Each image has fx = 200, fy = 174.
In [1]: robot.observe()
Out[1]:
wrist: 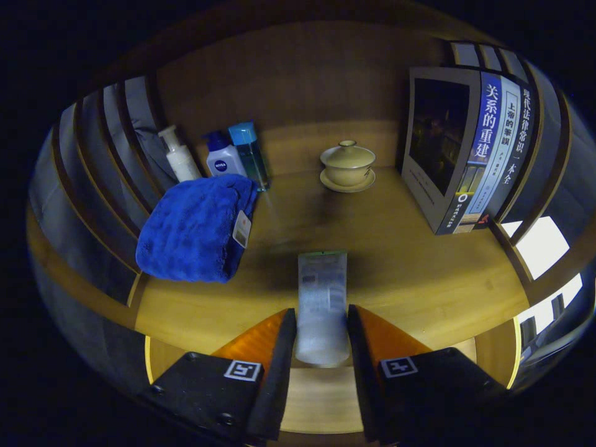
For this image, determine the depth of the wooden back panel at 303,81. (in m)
0.246 meters

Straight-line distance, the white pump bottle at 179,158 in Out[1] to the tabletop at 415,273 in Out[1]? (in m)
0.411 meters

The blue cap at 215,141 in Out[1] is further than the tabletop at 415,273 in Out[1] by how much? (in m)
0.097 meters

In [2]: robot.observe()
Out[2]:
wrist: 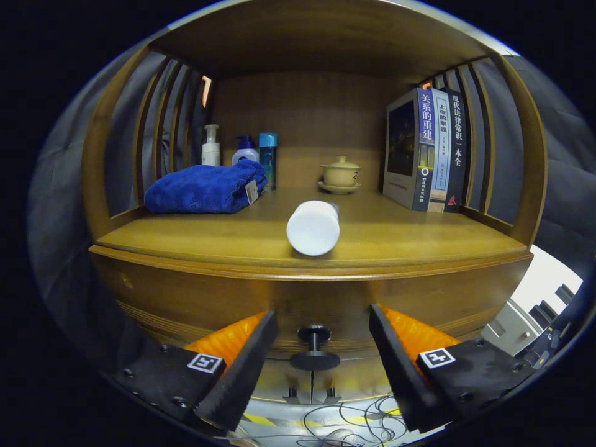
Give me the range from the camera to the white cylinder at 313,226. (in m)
0.138 meters

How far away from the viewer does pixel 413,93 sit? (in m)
0.227 meters

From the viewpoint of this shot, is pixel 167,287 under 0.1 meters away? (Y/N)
N

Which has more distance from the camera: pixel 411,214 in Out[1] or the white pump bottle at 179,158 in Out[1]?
the white pump bottle at 179,158 in Out[1]

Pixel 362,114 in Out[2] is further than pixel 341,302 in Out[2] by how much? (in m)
0.276 meters

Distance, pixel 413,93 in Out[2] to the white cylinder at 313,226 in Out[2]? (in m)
0.320 meters

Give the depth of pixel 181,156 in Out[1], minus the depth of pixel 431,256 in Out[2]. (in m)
0.169 meters

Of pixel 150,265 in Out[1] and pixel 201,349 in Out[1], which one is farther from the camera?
pixel 150,265 in Out[1]

